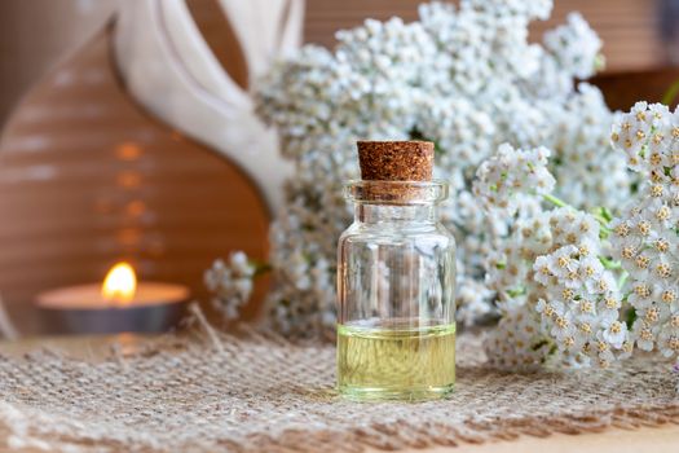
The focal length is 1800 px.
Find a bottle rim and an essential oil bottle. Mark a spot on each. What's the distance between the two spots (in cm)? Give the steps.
Bottle rim: pixel (396, 192), depth ≈ 34.9 cm
Essential oil bottle: pixel (395, 278), depth ≈ 35.6 cm
Difference across the image ≈ 1.7 cm
Depth difference = 35.6 - 34.9 = 0.7 cm
Straight-line distance = √(difference across the image² + depth difference²) = √(1.7² + 0.7²) = 1.8 cm
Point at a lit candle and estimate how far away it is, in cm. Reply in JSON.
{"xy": [114, 304], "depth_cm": 48.5}
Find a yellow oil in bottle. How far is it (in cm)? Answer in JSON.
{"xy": [396, 361], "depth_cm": 34.5}
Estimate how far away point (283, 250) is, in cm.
43.9
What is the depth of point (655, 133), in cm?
34.4
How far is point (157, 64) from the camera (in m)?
0.476
